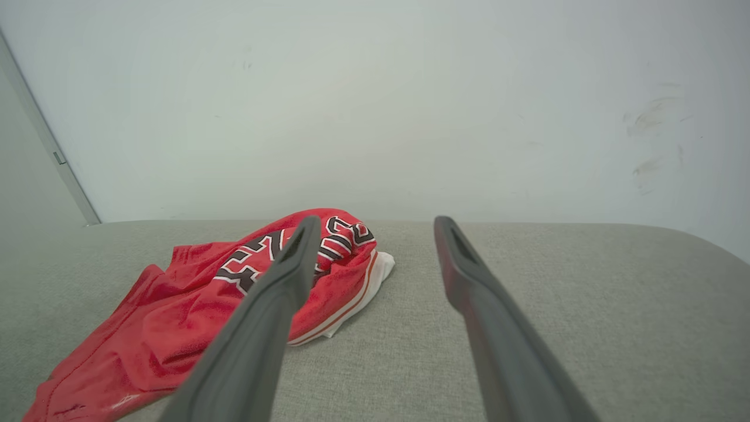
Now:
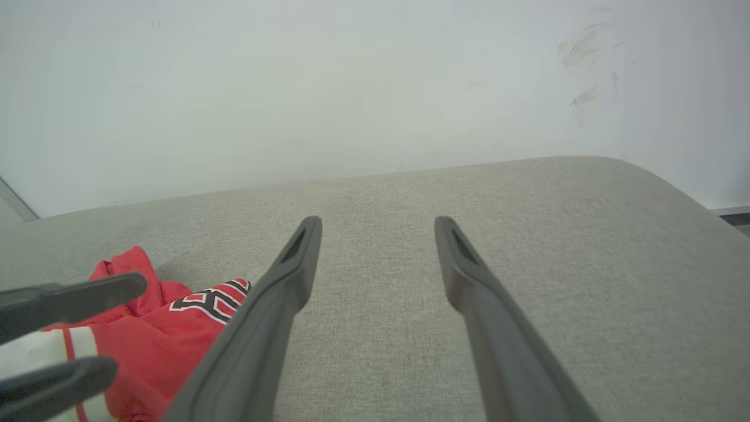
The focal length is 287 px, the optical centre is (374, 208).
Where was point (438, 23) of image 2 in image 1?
[505, 86]
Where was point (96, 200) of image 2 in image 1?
[157, 211]
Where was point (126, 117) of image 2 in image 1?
[203, 141]
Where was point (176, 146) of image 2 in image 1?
[242, 171]
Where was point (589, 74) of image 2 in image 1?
[653, 145]
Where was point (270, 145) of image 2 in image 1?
[327, 181]
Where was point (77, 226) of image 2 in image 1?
[145, 234]
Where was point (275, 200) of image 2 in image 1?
hidden
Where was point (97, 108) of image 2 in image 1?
[180, 130]
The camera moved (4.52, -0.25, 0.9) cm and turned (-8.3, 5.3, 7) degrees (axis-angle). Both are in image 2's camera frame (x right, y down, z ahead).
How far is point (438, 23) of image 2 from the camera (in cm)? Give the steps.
Same point in image 1: (505, 86)
Lens distortion: small
With the camera's turn undone = (505, 86) rotated by (8.3, -5.3, -7) degrees = (464, 24)
Shift in x = 464 - 438 = 26 px
Pixels from centre = 464 - 374 = 90 px
Depth = (focal length × move right - pixels from centre × move ahead) / shift = (287 × 4.52 - 90 × 0.9) / 26 = (1297.24 - 81) / 26 = 1216.24 / 26 = 46.8 cm
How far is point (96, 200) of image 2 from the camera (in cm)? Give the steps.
Same point in image 1: (157, 211)
Lens distortion: too large to triangulate
Depth ≈ 70.6 cm
